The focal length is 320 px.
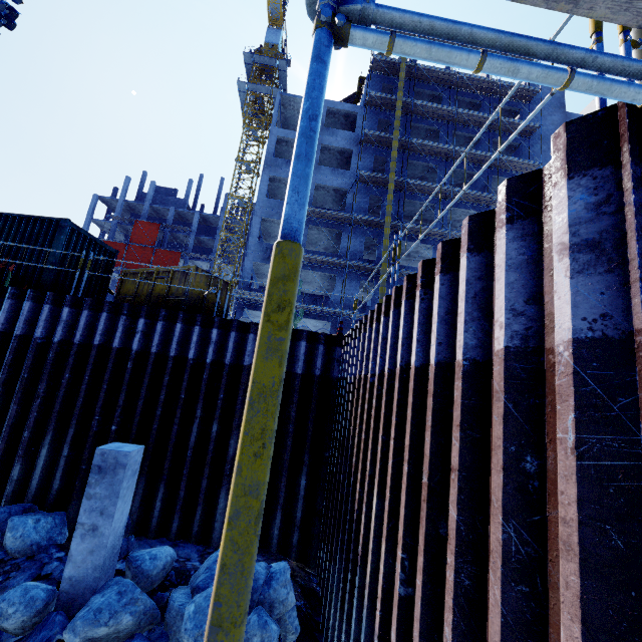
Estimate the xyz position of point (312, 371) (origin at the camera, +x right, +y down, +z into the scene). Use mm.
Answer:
(-241, 1429, 9055)

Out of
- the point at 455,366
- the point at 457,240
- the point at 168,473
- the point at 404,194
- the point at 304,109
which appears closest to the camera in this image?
the point at 304,109

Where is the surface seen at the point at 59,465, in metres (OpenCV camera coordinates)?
(-6.47, 3.59, 7.95)

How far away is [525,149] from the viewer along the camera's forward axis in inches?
1205

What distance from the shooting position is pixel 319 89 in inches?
43.4

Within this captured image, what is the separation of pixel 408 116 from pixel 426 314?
3351 centimetres

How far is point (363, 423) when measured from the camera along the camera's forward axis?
566 centimetres

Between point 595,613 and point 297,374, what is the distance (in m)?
7.85

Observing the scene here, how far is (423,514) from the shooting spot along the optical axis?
2.76 m

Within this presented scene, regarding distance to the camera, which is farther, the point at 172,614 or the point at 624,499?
the point at 172,614

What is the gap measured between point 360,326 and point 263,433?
6.32 m

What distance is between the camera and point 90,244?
37.0 ft

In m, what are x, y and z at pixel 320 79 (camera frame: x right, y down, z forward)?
(0.00, -0.83, 1.11)

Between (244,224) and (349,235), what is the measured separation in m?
16.6

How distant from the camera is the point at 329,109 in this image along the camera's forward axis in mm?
30438

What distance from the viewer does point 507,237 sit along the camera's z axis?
2172 mm

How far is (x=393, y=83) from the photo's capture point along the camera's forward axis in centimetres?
3075

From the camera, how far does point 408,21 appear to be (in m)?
1.22

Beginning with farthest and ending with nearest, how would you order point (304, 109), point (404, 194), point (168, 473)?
point (404, 194)
point (168, 473)
point (304, 109)

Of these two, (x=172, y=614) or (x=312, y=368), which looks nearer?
(x=172, y=614)

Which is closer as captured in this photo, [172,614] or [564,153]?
[564,153]

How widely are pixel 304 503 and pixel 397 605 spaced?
583 centimetres

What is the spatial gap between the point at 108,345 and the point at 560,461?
1001 cm
